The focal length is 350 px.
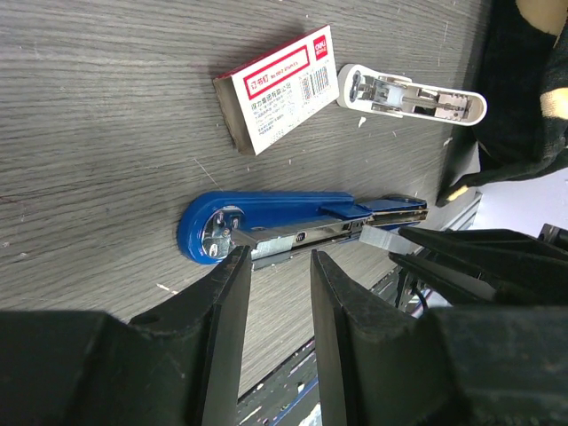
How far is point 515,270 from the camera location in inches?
7.24

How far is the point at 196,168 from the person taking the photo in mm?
160

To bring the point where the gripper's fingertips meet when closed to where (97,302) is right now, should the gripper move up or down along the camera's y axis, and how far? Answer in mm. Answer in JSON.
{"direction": "down", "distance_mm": 19}

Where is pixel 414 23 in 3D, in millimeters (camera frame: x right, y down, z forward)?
(103, -151, 273)

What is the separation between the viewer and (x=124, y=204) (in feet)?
0.46

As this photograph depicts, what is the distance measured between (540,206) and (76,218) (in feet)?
2.66

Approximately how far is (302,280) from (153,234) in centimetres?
14.2

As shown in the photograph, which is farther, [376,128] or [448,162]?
[448,162]

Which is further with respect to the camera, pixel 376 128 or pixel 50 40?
pixel 376 128

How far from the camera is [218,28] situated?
0.14m

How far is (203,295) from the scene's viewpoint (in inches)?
3.61

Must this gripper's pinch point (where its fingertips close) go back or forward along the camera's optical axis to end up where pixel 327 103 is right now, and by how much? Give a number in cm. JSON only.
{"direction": "forward", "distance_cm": 3.9}

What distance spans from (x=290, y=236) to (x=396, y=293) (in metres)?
0.35

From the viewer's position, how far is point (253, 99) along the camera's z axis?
0.495 feet

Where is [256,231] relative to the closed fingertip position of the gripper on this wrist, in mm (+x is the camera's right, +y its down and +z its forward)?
(-11, -9, 23)

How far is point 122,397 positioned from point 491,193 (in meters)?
0.84

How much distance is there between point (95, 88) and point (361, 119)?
0.19m

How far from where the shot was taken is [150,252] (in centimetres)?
15.5

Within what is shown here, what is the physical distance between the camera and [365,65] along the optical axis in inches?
9.41

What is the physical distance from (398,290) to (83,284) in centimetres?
42.1

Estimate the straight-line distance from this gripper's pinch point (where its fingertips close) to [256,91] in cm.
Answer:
7.1

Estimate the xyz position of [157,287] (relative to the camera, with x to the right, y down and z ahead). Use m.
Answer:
(-0.060, 0.035, 0.165)

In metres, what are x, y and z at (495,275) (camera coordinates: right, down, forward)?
(0.118, 0.034, 0.192)

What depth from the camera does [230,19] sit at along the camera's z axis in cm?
14.8

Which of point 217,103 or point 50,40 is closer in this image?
point 50,40

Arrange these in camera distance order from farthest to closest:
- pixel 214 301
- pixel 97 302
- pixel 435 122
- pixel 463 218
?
pixel 463 218
pixel 435 122
pixel 97 302
pixel 214 301

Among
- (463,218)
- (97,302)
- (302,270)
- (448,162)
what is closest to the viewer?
(97,302)
